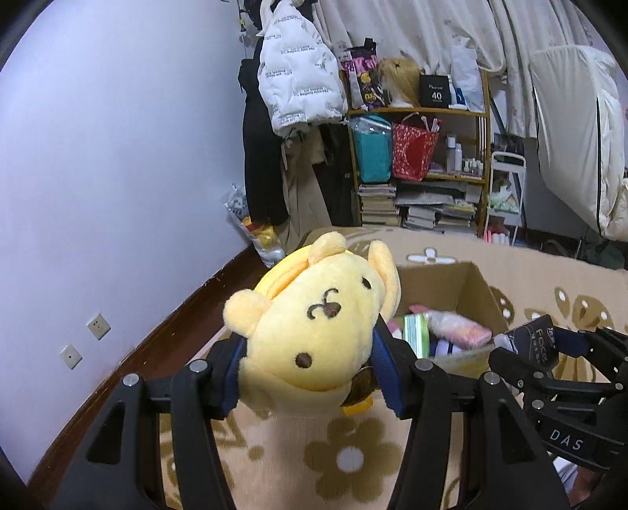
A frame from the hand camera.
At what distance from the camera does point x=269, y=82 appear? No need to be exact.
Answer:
Around 721 mm.
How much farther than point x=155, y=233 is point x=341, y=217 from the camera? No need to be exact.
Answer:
Around 406 mm deeper.
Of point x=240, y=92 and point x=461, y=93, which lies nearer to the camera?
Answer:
Point x=461, y=93 is closest.
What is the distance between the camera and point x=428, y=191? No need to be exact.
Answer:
I'd estimate 1109 mm.
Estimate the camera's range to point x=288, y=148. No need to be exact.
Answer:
Roughly 1026 mm.
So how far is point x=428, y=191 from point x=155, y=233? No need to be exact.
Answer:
Roughly 1315 mm in a straight line.
